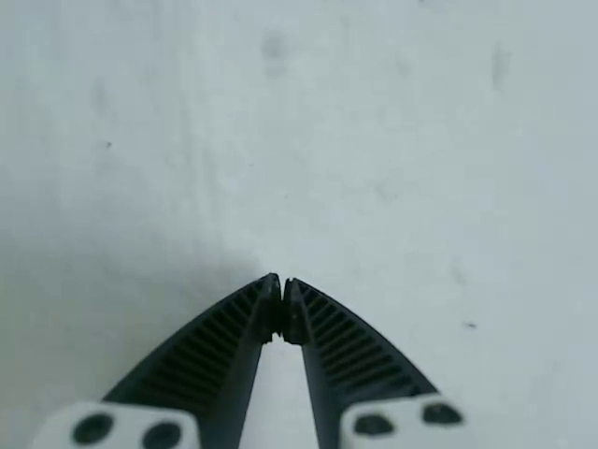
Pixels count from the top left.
Along the viewing direction, how far away is pixel 323,162? Reply in plain English.
Answer:
Somewhere near 16.3 cm.
Let me check the distance from pixel 181,266 to pixel 323,162. Reply in plain English.
Answer:
I'd say 6.5 cm.
How far back is pixel 409,268 relative to pixel 181,266, as seen by the camera? Reply in plain English.
Answer:
That's about 3.3 cm.
How far is pixel 455,85 from where the picture was taken? Reply in plain English.
Answer:
The depth is 18.1 cm.
Pixel 49,394 is how far from the camera? Reply in plain English.
Answer:
I'd estimate 13.4 cm.
How far off is pixel 187,116 from whoever took this picture? Reply in plain English.
Answer:
Estimated at 14.4 cm.
